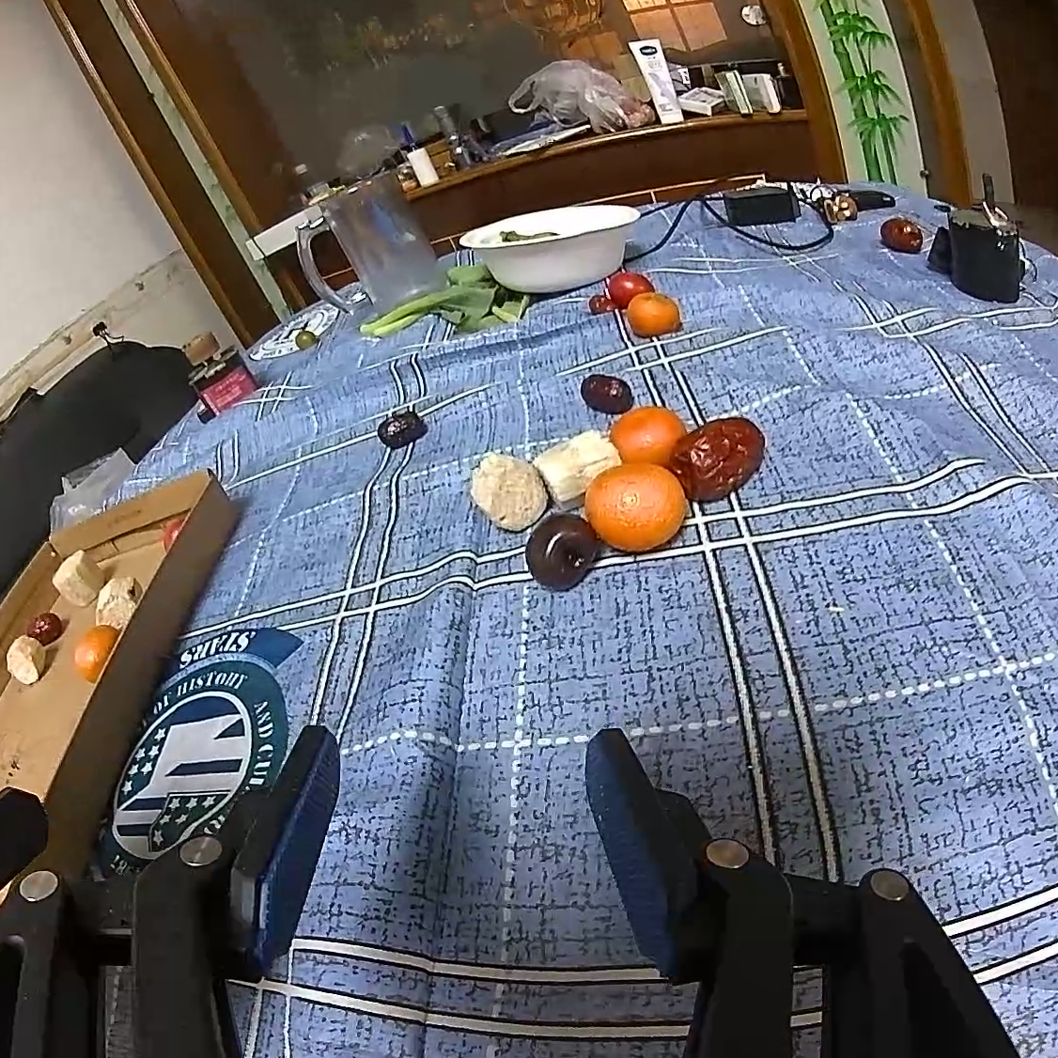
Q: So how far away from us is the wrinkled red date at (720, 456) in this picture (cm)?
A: Approximately 20.0 cm.
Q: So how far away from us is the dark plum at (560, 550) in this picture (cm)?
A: Approximately 20.1 cm.
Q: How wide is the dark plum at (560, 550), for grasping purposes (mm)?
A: Somewhere near 27 mm.
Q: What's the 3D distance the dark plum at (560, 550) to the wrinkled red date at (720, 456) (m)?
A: It's about 0.074 m.
